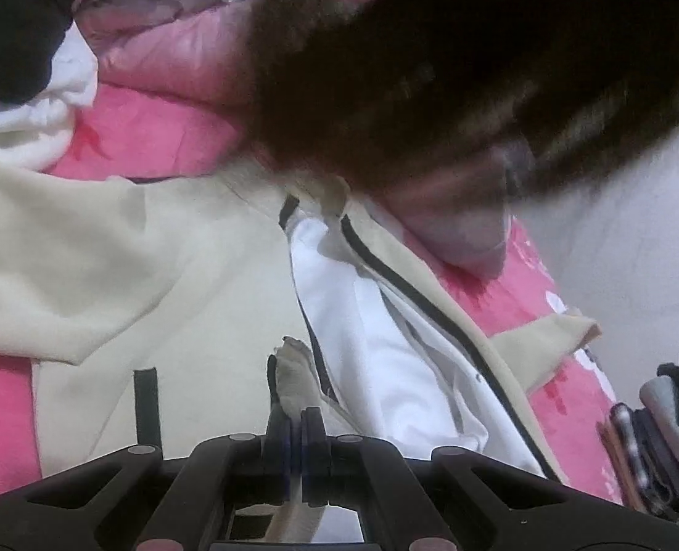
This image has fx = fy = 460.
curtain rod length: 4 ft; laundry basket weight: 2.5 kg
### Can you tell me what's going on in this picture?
A black gripper is pinching part of a cream jacket with dark trim that is spread open on pink bedding, while a blurry dark shape covers the top of the view.

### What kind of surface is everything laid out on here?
It looks like a bed with a bright pink, flower-patterned cover.

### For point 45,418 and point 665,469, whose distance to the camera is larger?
point 665,469

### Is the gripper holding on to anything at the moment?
Yes, it is pinching a piece of cream fabric with dark trim.

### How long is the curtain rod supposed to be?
The curtain rod is listed as 4 ft long.

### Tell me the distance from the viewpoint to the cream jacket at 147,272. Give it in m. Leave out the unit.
0.334

